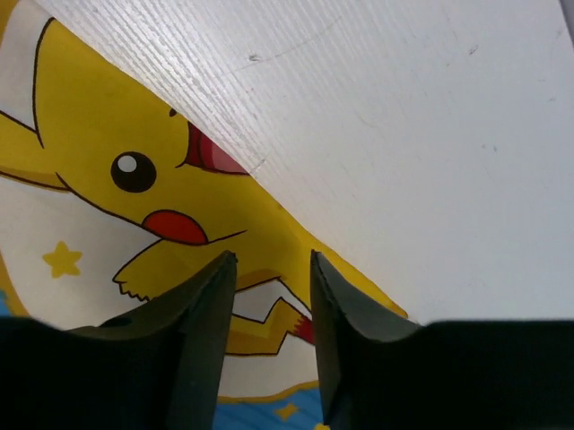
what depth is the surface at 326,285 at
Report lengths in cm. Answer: Maybe 10.4 centimetres.
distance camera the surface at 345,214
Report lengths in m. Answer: 0.204 metres from the camera.
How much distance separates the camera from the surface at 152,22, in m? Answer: Estimated at 0.153 metres.
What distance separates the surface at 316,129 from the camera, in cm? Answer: Depth: 18.6 centimetres.
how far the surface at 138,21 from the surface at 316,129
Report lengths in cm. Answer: ~9.5 centimetres
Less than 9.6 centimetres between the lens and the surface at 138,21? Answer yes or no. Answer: no
